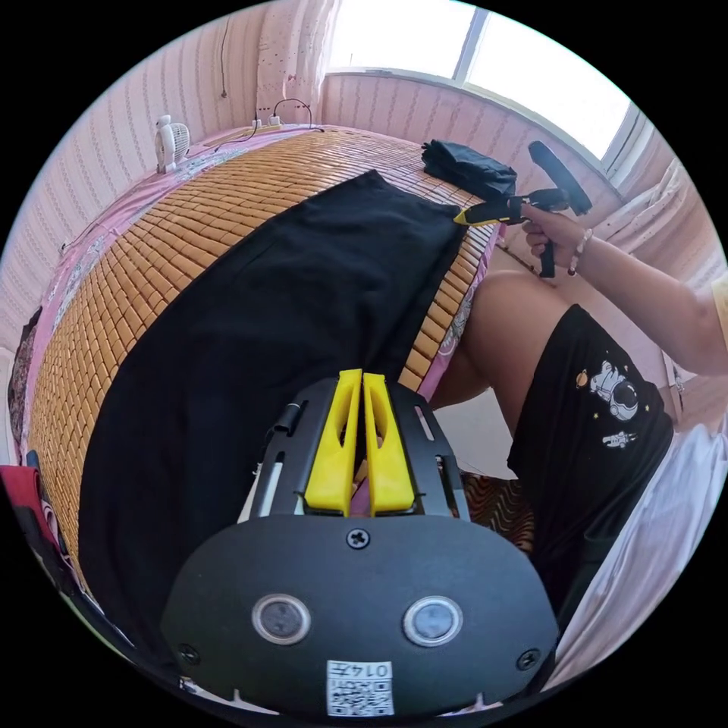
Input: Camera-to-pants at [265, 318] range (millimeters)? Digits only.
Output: 196
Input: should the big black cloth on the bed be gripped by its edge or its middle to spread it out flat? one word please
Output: edge
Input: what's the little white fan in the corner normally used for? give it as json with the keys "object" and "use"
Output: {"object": "small white fan", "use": "blowing air to keep people cool"}
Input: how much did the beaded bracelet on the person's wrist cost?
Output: i can't tell its price from a photo.
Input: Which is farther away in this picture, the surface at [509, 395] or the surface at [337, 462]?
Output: surface at [509, 395]
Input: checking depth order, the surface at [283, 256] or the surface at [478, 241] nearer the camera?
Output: surface at [283, 256]
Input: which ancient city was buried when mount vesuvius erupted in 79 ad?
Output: pompeii, along with herculaneum
